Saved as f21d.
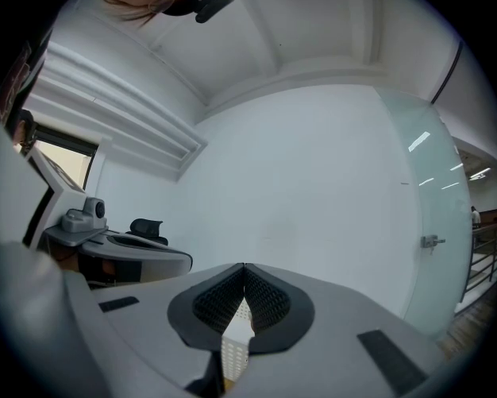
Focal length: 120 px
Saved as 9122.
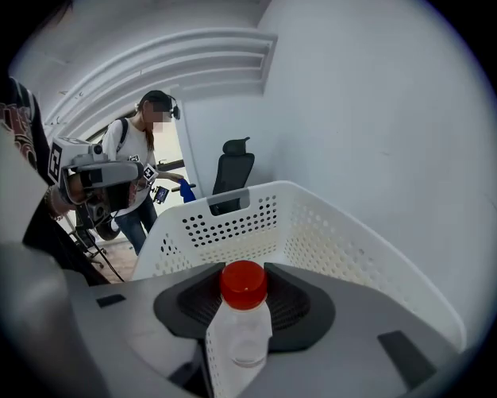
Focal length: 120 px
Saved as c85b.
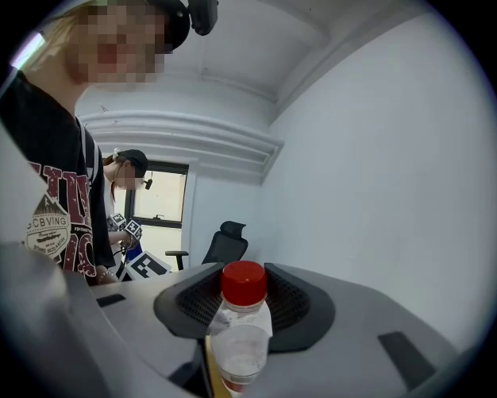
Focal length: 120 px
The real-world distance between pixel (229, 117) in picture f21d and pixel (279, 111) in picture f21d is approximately 63.0 centimeters.
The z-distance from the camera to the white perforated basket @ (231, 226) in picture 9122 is 23.7 centimeters.
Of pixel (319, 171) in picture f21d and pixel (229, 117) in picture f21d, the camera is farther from pixel (229, 117) in picture f21d.
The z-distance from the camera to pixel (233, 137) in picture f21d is 121.6 centimeters.
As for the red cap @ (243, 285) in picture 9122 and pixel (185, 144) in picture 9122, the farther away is pixel (185, 144) in picture 9122.
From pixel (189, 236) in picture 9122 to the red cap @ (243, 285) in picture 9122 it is 18.4 centimeters.
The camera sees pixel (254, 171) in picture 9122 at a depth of 159.8 centimeters.
